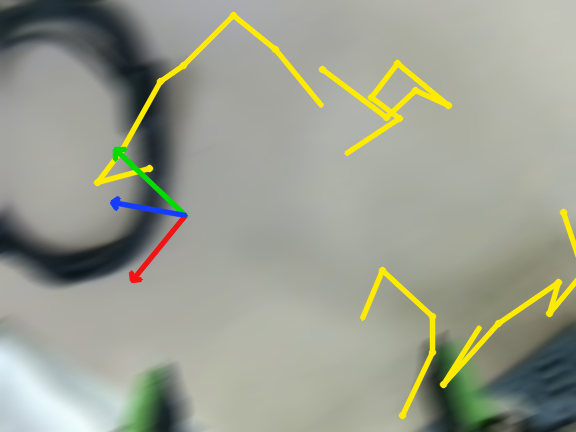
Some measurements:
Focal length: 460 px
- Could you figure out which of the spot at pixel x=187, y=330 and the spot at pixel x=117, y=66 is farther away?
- the spot at pixel x=187, y=330
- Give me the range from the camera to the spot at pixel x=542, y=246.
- approximately 25.4 cm
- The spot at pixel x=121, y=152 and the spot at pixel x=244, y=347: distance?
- approximately 15.2 cm
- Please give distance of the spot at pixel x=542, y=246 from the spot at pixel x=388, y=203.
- approximately 10.4 cm
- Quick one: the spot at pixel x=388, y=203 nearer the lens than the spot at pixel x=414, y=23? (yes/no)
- no
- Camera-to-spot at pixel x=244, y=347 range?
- approximately 30.5 cm
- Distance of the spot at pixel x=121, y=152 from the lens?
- approximately 24.3 cm
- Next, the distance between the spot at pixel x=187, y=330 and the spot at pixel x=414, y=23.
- approximately 23.4 cm
